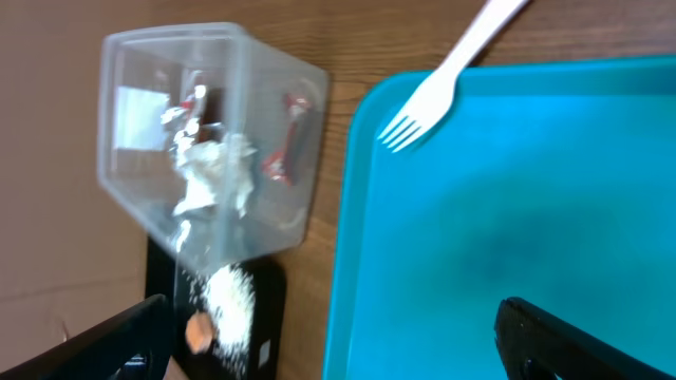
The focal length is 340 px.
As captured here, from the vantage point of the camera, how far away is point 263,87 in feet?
0.790

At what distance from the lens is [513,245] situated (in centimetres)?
20.2

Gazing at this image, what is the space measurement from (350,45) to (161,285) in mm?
447

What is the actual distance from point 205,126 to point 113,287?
0.420 meters

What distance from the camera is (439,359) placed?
235 mm

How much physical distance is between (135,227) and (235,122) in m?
0.522

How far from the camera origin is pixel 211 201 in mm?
343

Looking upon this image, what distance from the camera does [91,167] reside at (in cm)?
56.6

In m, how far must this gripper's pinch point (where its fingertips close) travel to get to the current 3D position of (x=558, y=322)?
0.053

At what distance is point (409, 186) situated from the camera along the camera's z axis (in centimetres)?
24.8

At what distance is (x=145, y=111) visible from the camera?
46.2 cm

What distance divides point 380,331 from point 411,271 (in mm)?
59

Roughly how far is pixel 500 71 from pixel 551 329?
159 mm

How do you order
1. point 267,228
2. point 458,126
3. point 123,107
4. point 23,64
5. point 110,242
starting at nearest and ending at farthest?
1. point 458,126
2. point 267,228
3. point 123,107
4. point 23,64
5. point 110,242

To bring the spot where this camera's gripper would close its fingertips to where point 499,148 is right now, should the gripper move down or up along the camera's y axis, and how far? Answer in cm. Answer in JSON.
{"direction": "up", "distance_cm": 5.9}

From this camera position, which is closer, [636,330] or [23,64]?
[636,330]

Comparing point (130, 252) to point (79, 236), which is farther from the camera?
point (130, 252)

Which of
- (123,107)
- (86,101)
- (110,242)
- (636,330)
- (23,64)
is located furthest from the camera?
(110,242)

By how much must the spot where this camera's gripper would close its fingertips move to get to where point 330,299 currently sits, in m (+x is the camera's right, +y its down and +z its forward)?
(-0.004, 0.065, 0.213)

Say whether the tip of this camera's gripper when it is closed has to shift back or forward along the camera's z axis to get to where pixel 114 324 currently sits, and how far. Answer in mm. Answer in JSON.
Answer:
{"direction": "back", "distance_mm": 22}

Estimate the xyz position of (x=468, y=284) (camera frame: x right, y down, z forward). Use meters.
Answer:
(0.086, 0.062, 0.220)

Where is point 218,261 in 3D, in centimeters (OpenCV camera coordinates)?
(-8.5, 5.3, 24.8)

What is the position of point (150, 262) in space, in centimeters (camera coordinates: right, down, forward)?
(-27.3, 11.0, 50.5)

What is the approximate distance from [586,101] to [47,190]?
68.2cm

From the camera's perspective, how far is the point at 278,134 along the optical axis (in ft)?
0.847

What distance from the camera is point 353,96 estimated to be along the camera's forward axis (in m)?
0.285

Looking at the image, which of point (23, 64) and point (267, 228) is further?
point (23, 64)
